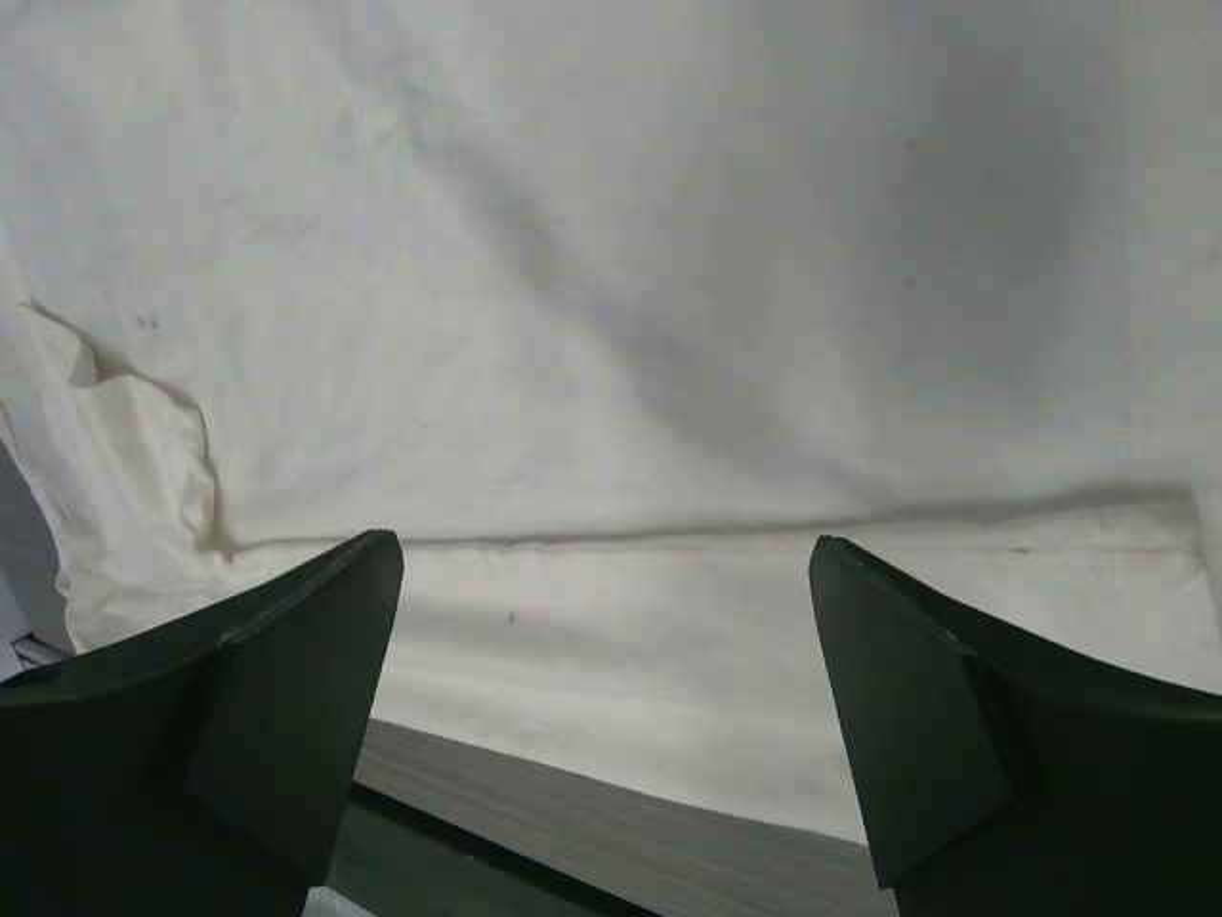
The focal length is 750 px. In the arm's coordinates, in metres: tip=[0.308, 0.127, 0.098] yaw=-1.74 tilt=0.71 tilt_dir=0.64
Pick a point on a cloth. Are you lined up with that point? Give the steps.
Cloth: pixel (608, 300)
Spot straight below the gripper: (756, 425)
Error right in the picture ≈ -0.048 m
Error up in the picture ≈ 0.030 m
Picture right, in the arm's axes = (cos(yaw), sin(yaw)) = (cos(-1.74), sin(-1.74)) = (-0.168, -0.986)
Picture up, in the arm's axes = (-sin(yaw), cos(yaw)) = (0.986, -0.168)
Move = error right * picture right + error up * picture up = -0.048 * (-0.168, -0.986) + 0.030 * (0.986, -0.168) = (0.038, 0.042) m
Target = tip + move = (0.308, 0.127) + (0.038, 0.042) = (0.346, 0.169) m
Length of the move = sqrt(0.038^2 + 0.042^2) = 0.057 m
Lined up (within 0.02 m)? 0.057 >= 0.02, so no
